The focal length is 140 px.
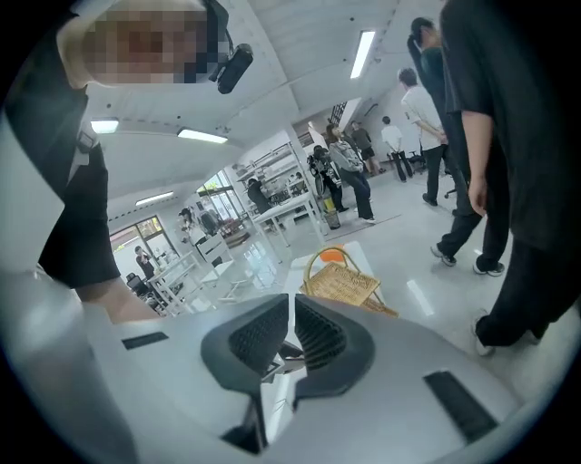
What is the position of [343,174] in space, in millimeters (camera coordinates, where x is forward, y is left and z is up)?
(1875, -770, 811)

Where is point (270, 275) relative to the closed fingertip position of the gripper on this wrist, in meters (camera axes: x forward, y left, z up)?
(1.695, 0.270, -0.572)

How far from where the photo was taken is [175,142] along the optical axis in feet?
6.371

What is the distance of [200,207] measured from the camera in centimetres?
434.7

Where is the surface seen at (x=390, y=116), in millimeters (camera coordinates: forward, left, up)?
(2962, -3090, 3516)

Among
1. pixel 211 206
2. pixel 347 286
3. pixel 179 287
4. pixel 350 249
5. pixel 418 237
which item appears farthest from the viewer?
pixel 211 206

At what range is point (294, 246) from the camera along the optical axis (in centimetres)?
233.3

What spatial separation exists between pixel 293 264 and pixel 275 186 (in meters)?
2.898

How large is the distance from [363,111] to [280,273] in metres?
6.085

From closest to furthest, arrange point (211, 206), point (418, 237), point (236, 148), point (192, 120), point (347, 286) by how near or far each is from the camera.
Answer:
point (347, 286) < point (418, 237) < point (192, 120) < point (236, 148) < point (211, 206)

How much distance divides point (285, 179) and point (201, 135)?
2180 mm

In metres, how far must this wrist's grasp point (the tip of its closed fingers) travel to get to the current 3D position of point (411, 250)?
1.490

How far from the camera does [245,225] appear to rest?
499.6 cm

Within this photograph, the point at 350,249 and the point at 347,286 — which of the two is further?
the point at 350,249

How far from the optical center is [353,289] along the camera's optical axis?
1.124ft

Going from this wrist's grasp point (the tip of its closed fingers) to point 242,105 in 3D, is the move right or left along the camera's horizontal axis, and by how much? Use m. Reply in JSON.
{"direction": "left", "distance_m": 0.923}

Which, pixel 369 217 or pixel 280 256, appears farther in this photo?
pixel 280 256

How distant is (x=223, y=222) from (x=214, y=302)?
3534mm

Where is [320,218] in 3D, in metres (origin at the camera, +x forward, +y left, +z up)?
(2.224, -0.471, 0.171)

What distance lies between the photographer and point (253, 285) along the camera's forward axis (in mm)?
1744

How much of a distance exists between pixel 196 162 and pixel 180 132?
6.521 feet

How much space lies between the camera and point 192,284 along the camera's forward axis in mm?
2810

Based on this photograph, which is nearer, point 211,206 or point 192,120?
point 192,120

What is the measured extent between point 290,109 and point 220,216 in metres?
4.074

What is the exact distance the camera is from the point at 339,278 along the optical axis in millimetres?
406

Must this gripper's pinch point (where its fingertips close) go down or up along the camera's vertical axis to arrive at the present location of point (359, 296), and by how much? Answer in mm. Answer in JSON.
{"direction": "down", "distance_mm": 119}

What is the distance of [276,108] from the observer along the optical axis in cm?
256.9
